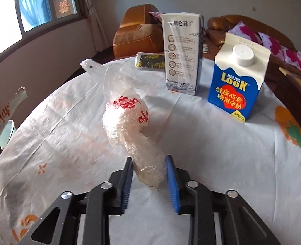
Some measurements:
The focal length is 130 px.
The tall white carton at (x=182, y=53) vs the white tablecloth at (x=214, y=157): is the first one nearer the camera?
No

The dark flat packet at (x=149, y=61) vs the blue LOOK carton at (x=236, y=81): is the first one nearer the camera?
No

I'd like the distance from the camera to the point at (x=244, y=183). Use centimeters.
10.9 cm

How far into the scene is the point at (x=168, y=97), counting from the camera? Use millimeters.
216 mm

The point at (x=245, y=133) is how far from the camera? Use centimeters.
15.2 cm

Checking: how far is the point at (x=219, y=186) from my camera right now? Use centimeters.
11.4 cm

